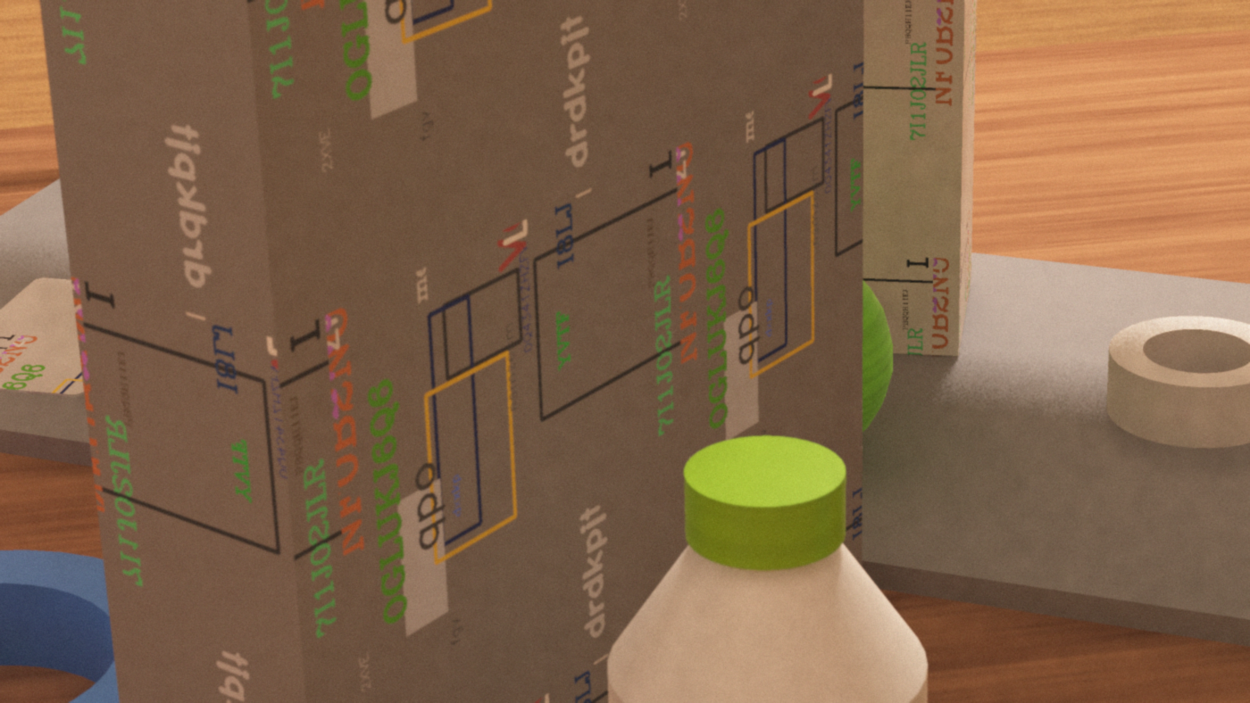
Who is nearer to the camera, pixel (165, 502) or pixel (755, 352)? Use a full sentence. Looking at pixel (165, 502) and pixel (755, 352), what sits nearer the lens is pixel (165, 502).
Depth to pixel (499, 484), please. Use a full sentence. The camera sees pixel (499, 484) at a depth of 61.4 cm.
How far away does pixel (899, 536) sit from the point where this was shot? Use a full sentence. The camera's distance to pixel (899, 536) comes out to 79.1 cm.
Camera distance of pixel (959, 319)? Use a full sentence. Looking through the camera, pixel (959, 319) is about 89.4 cm away.
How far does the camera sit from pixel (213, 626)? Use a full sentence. Along the camera's viewing axis, pixel (213, 626) is 58.9 cm out.
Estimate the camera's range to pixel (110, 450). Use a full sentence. The photo places pixel (110, 450) at a depth of 59.0 cm.
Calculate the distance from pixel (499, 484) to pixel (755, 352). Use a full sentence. The actual distance between pixel (499, 484) and pixel (755, 352) is close to 9.3 cm.
